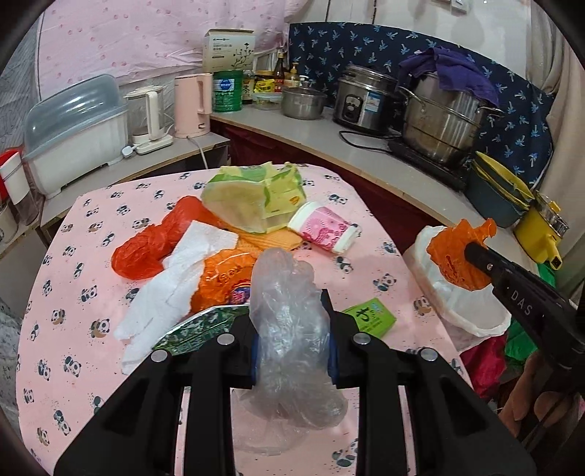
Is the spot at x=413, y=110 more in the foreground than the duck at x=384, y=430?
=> No duck visible
Where in the image can you see a red bag?
=> x=146, y=245
Need to know the nearer one: the spot at x=150, y=354 or the spot at x=336, y=286.
=> The spot at x=150, y=354
What's the length of the vector from the bin at x=464, y=314 to the spot at x=308, y=310? Roughly is fine. Spell it out.
=> Two hundred ninety-three millimetres
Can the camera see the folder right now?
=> No
